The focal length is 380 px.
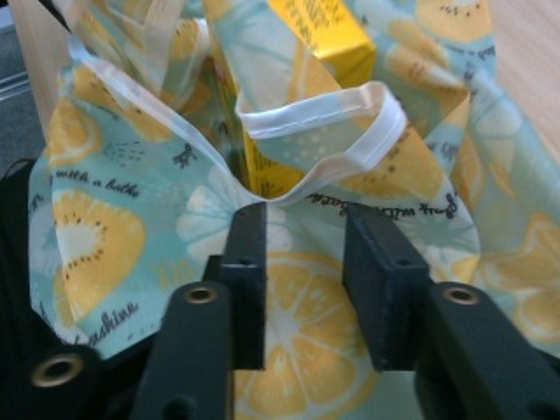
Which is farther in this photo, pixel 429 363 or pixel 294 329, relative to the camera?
pixel 294 329

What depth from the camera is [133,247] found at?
0.454 ft

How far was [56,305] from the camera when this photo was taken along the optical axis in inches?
5.64

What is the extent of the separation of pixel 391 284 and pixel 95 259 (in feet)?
0.363

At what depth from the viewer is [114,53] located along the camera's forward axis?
14.7cm

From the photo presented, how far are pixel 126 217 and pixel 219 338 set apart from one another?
0.102 metres

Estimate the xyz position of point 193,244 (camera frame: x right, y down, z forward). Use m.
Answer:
(-0.030, 0.012, 0.133)

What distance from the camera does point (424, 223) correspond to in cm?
12.6

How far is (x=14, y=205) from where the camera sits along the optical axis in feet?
0.910

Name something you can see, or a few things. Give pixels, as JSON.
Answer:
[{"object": "carton", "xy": [315, 34]}]

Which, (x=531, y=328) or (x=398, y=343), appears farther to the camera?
(x=531, y=328)

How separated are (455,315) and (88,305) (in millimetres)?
106

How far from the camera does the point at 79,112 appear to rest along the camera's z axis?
0.508 ft

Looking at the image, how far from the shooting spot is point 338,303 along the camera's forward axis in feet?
0.360

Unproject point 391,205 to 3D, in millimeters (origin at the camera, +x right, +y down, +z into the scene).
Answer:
(35, -1, 119)

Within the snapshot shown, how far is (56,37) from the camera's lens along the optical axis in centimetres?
27.6

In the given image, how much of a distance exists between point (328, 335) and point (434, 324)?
0.134 feet

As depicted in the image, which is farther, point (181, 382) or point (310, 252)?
point (310, 252)
